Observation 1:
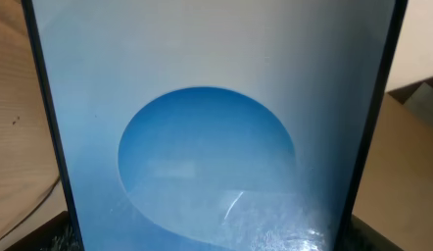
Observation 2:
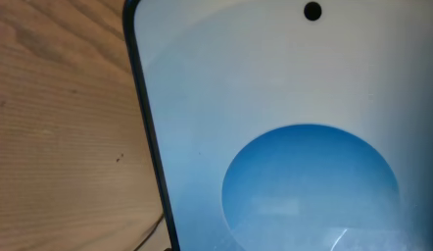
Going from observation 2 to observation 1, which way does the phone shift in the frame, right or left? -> left
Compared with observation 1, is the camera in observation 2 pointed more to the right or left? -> left
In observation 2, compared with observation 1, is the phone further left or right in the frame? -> right
